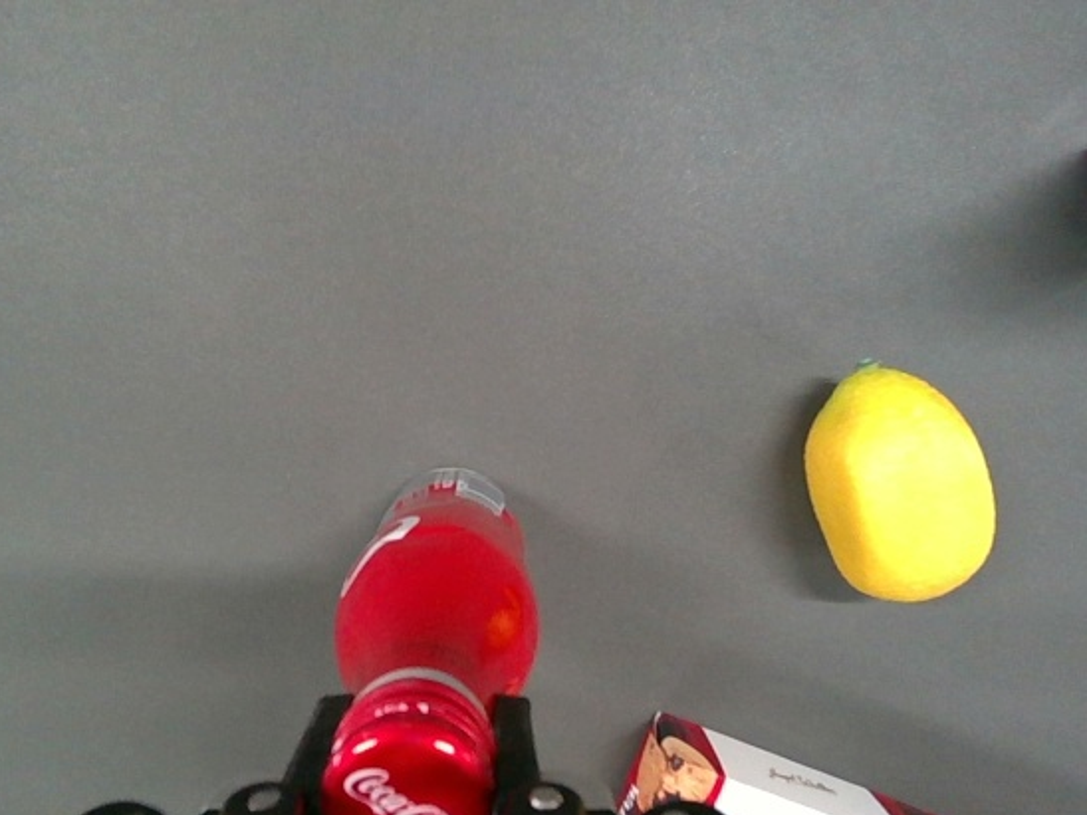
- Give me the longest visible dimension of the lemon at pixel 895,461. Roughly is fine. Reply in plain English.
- I'd say 3 in.
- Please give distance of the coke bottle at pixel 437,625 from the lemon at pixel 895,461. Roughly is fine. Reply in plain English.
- About 7 in, straight-line.
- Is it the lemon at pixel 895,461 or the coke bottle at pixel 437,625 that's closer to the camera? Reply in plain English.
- The coke bottle is closest.
